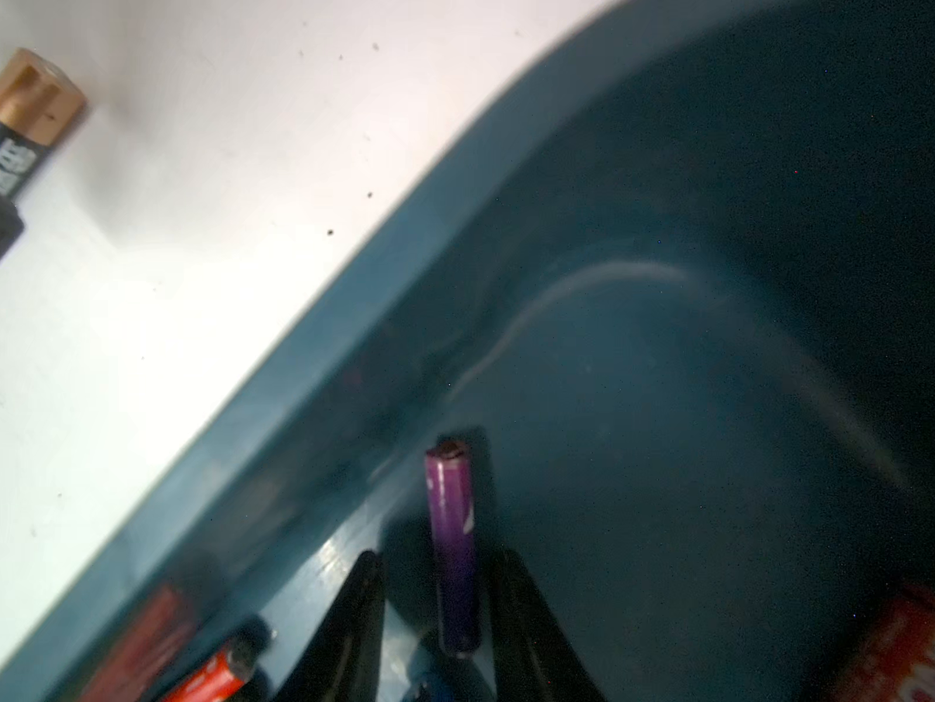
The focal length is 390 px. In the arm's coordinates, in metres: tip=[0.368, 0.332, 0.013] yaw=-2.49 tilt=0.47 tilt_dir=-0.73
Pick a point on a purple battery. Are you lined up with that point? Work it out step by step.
Purple battery: pixel (452, 533)
Going straight down, the gripper lands at: (430, 574)
Offset right in the picture ≈ 0.005 m
Offset up in the picture ≈ 0.011 m
Picture right, in the arm's axes = (cos(yaw), sin(yaw)) = (cos(-2.49), sin(-2.49)) = (-0.795, -0.606)
Picture up, in the arm's axes = (-sin(yaw), cos(yaw)) = (0.606, -0.795)
Move = offset right × picture right + offset up × picture up = 0.005 × (-0.795, -0.606) + 0.011 × (0.606, -0.795) = (0.003, -0.012) m
Target = tip + move = (0.368, 0.332) + (0.003, -0.012) = (0.371, 0.320) m
Distance to move = √(0.003² + (-0.012)²) = 0.012 m
Lined up (within 0.02 m)? 0.012 < 0.02, so yes
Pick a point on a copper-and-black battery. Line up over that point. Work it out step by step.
Copper-and-black battery: pixel (18, 129)
Going straight down, the gripper lands at: (430, 574)
Offset right in the picture ≈ -0.099 m
Offset up in the picture ≈ 0.098 m
Picture right, in the arm's axes = (cos(yaw), sin(yaw)) = (cos(-2.49), sin(-2.49)) = (-0.795, -0.606)
Picture up, in the arm's axes = (-sin(yaw), cos(yaw)) = (0.606, -0.795)
Move = offset right × picture right + offset up × picture up = -0.099 × (-0.795, -0.606) + 0.098 × (0.606, -0.795) = (0.138, -0.018) m
Target = tip + move = (0.368, 0.332) + (0.138, -0.018) = (0.506, 0.314) m
Distance to move = √(0.138² + (-0.018)²) = 0.139 m
Lined up to begin with (within 0.02 m)? 0.139 ≥ 0.02, so no
